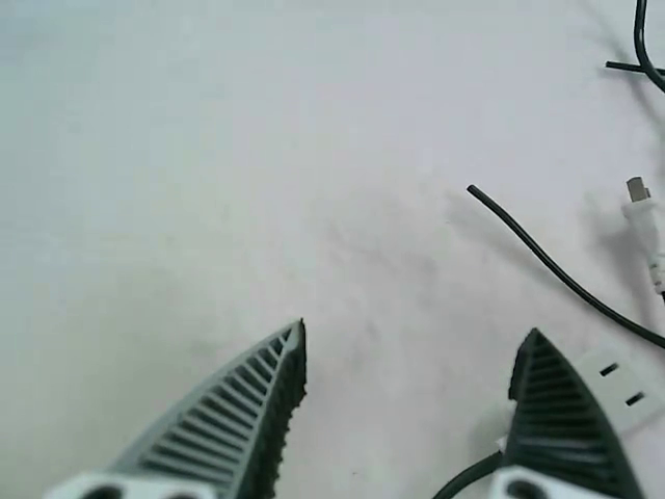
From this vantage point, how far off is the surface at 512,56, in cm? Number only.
29.2
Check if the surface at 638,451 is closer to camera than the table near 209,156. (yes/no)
Yes
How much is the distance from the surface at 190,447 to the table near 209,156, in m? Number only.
0.227
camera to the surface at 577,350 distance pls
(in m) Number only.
0.194
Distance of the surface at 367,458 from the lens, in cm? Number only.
18.4
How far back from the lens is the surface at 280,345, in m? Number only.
0.114
